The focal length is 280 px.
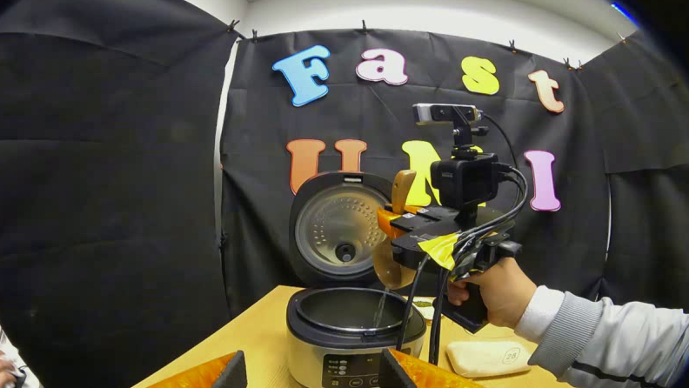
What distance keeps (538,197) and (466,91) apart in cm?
56.5

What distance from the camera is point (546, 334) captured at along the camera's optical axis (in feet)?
0.64

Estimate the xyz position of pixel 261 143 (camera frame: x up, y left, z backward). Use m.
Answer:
(0.236, 0.326, -1.068)

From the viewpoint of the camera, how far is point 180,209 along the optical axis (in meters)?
0.85

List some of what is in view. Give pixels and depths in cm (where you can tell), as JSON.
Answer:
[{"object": "sleeve", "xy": [620, 345]}, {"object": "wooden spoon", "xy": [386, 268]}, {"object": "rice cooker", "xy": [344, 345], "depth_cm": 30.3}]

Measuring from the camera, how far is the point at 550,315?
20.0 centimetres

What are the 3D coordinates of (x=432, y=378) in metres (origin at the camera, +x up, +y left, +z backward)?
(-0.090, -0.042, -0.093)

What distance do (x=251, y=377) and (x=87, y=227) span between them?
2.200 ft

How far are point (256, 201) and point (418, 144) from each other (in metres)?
0.67

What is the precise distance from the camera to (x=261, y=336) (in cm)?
51.7

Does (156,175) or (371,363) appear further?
(156,175)

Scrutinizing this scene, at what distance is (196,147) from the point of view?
0.92 meters

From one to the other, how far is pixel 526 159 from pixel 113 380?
5.920 feet

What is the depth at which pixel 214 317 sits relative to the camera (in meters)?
0.91

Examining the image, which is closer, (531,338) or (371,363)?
(531,338)

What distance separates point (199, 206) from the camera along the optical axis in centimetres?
92.8

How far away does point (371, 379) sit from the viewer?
0.990 ft

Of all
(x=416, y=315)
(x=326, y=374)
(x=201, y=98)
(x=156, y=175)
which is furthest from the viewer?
(x=201, y=98)
